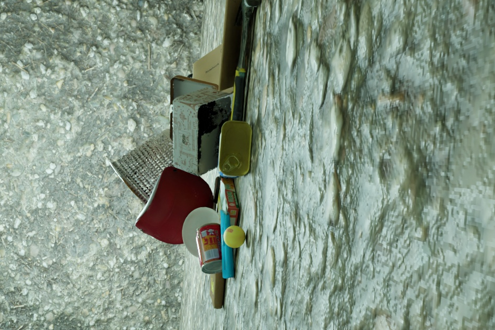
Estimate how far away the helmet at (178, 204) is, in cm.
125.3
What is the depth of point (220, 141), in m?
1.048
